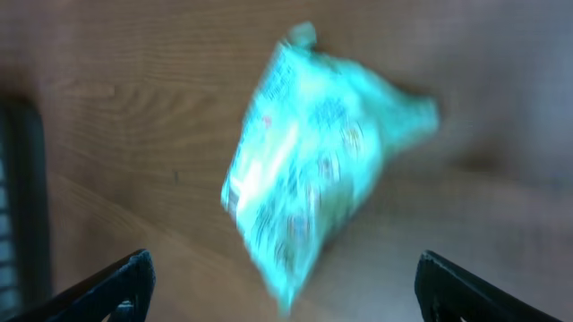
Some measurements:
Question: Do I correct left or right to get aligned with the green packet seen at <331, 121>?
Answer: From what I can see, right.

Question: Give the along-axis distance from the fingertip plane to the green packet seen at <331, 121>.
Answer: 5.4 cm ahead.

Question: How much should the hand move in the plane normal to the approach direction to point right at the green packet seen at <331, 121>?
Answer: Go 2.1 cm right and 3.3 cm up.

